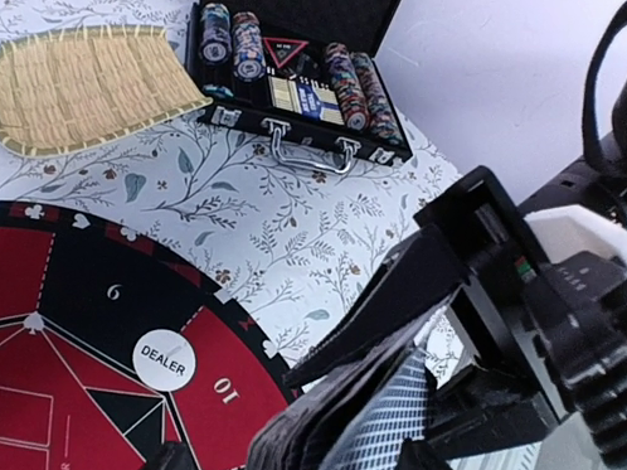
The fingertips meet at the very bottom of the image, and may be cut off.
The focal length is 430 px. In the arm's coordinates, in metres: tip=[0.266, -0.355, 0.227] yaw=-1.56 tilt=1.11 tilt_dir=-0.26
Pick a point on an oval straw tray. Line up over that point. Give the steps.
Oval straw tray: pixel (84, 86)
Spot straight below the gripper: (291, 462)
Error right in the image ≈ -0.132 m
Error up in the image ≈ 0.331 m
Image right, in the arm's axes = (cos(yaw), sin(yaw)) = (cos(-1.56), sin(-1.56)) = (0.011, -1.000)
Image up, in the arm's axes = (-sin(yaw), cos(yaw)) = (1.000, 0.011)
Move = error right × image right + error up × image up = -0.132 × (0.011, -1.000) + 0.331 × (1.000, 0.011) = (0.330, 0.136) m
New position = tip + move = (0.266, -0.355) + (0.330, 0.136) = (0.596, -0.219) m
Distance to move = √(0.330² + 0.136²) = 0.357 m
Already lined up (within 0.02 m)? 0.357 ≥ 0.02, so no
